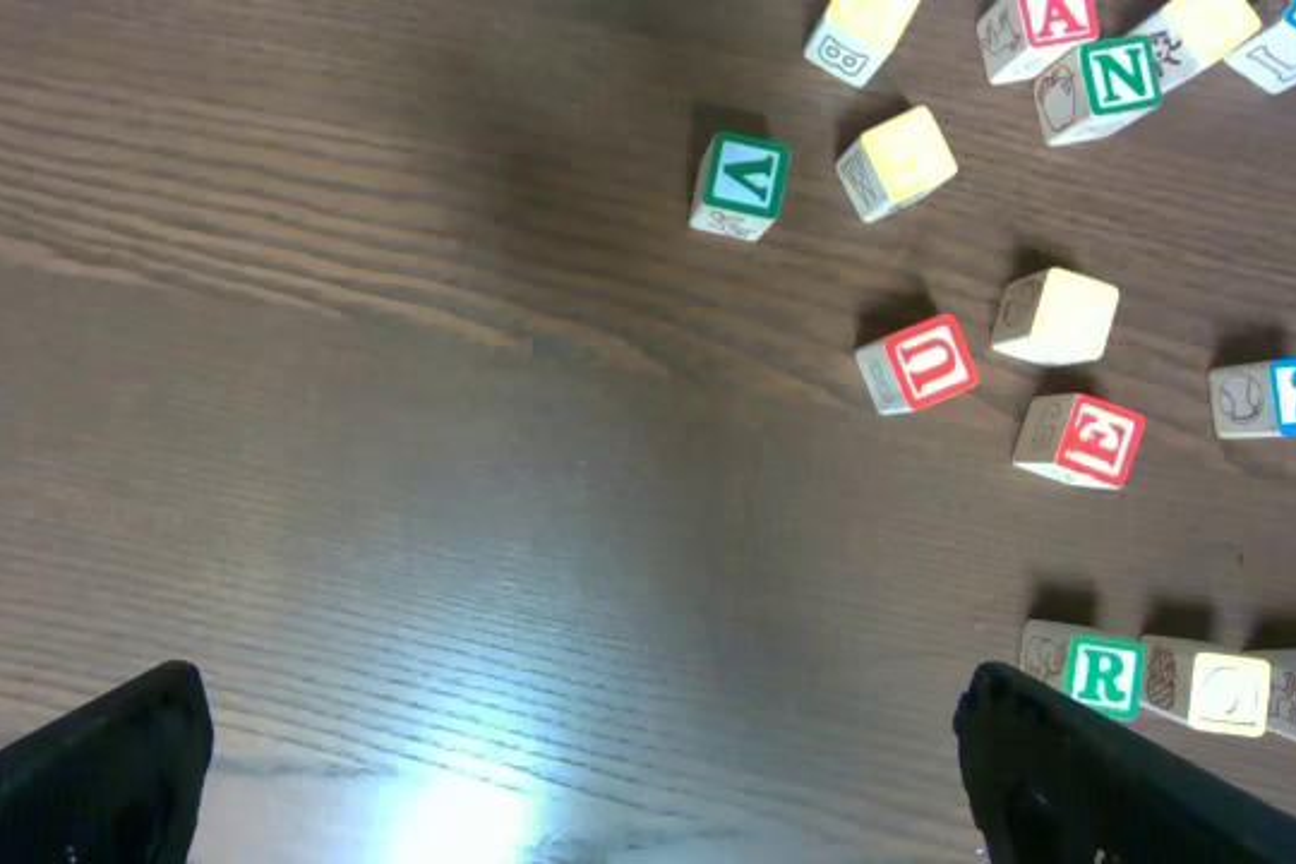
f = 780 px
Question: Tell me how far into the scene the yellow block at (903,142) sits, measured from the camera. Measure in cm.
Answer: 29.9

Question: Could you tell me the width of the yellow block at (903,142), in cm?
Answer: 2.9

